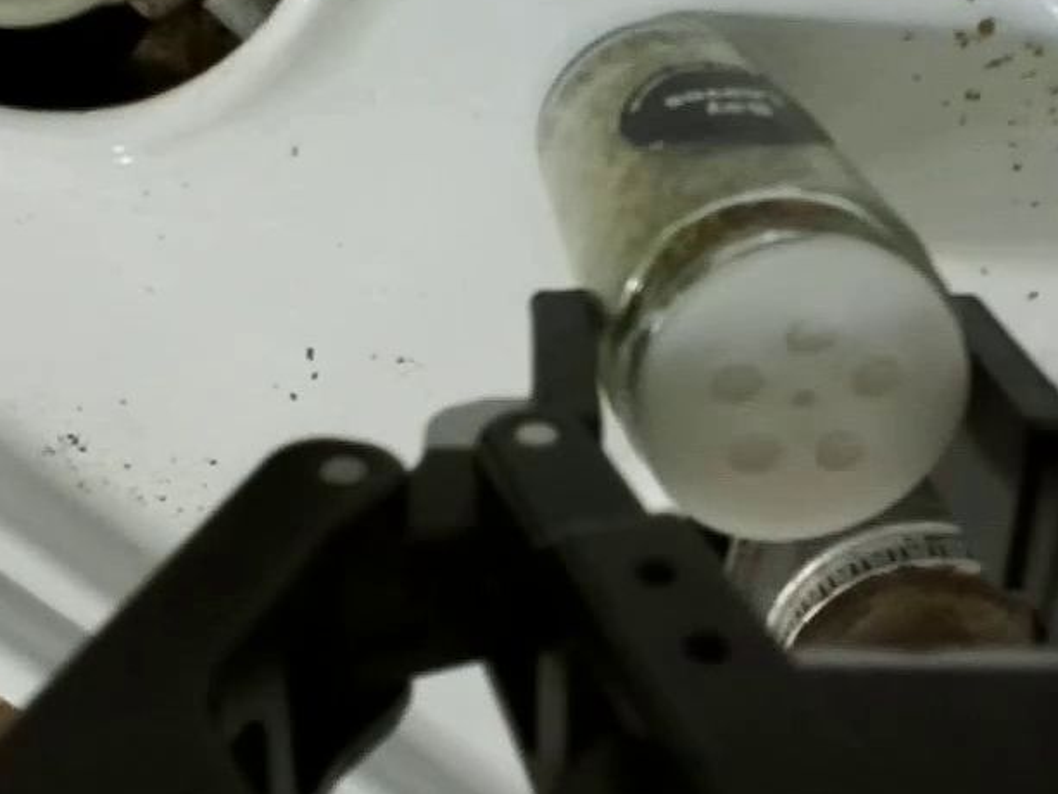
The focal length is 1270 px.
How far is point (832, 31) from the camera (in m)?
0.218
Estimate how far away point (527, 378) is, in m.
0.249
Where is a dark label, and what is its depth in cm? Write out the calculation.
Location: (706, 104)
Edges: (625, 106), (797, 104)
Apparent span = √((797 − 625)² + (106 − 104)²) = 172 px
Physical span ≈ 2.5 cm
Depth = focal length × physical span / apparent span = 1270 × 2.5 / 172 = 18.5 cm
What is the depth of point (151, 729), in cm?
8.6
